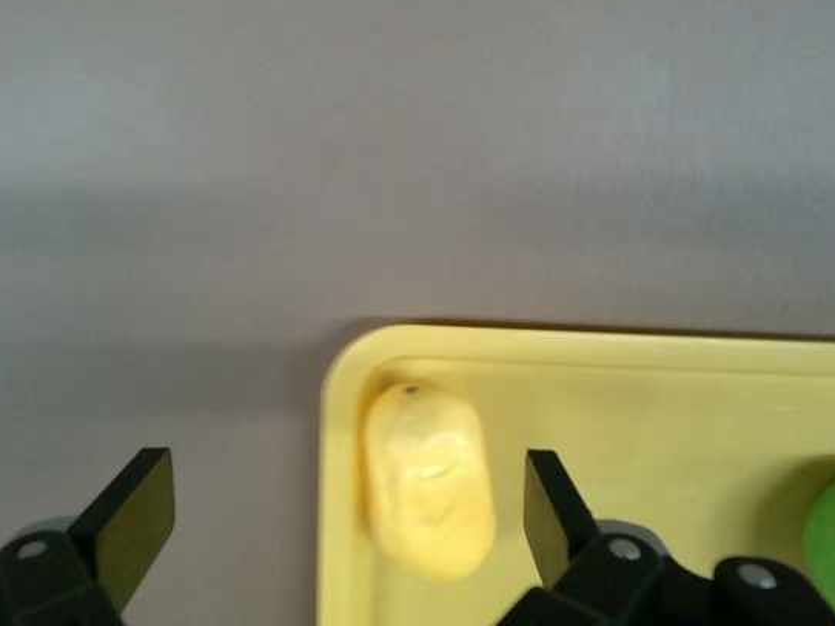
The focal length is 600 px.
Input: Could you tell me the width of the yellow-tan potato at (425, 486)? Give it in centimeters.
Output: 5.1 centimeters.
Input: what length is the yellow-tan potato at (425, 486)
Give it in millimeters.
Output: 79 millimeters.
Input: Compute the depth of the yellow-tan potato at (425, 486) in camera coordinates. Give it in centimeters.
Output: 23.6 centimeters.
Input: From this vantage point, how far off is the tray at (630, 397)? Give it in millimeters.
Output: 260 millimeters.
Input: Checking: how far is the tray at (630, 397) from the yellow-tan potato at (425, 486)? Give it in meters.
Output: 0.099 meters.
